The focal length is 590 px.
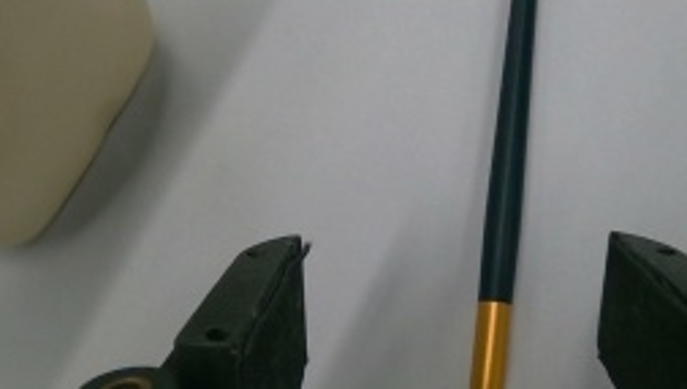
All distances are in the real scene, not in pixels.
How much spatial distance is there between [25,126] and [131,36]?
0.113ft

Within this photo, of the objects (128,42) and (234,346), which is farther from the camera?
(128,42)

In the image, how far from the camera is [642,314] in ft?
0.27

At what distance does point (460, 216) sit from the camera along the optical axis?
5.42 inches

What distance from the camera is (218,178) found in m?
0.15

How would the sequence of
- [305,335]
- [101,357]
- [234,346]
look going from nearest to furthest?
[234,346] < [305,335] < [101,357]

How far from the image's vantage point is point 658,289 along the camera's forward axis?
3.03 inches

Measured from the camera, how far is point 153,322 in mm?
149

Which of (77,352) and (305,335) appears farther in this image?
(77,352)

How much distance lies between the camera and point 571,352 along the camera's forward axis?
124 mm

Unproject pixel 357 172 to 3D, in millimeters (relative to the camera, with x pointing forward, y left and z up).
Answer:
(147, -4, 5)

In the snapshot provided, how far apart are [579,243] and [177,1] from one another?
0.12 meters

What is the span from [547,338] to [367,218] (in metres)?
0.05

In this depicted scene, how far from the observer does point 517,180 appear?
5.21 inches

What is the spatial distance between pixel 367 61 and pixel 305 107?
20 millimetres

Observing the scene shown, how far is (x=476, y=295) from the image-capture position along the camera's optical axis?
5.20 inches

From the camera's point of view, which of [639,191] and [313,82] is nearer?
[639,191]

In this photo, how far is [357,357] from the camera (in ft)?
0.44

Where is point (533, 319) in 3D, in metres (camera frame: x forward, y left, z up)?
(0.128, -0.043, -0.028)

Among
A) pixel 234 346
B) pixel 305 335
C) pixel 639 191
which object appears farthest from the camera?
pixel 639 191

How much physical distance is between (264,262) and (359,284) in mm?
51

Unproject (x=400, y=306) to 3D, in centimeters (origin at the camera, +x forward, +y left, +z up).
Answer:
(13.6, -1.3, -2.6)

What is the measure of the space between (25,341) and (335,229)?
8.6 cm
